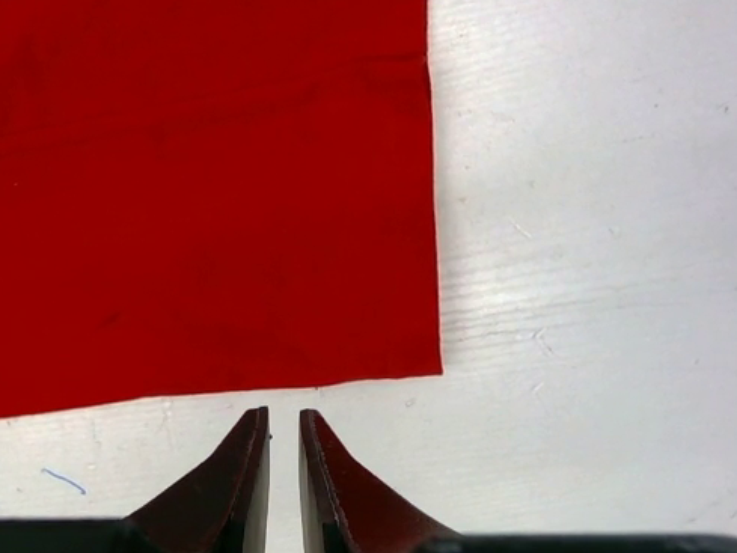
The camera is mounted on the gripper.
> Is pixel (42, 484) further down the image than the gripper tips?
yes
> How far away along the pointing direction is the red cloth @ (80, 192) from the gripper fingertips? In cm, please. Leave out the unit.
12.9
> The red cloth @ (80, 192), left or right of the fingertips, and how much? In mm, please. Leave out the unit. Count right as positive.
-86
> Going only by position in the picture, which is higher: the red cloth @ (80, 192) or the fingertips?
the red cloth @ (80, 192)
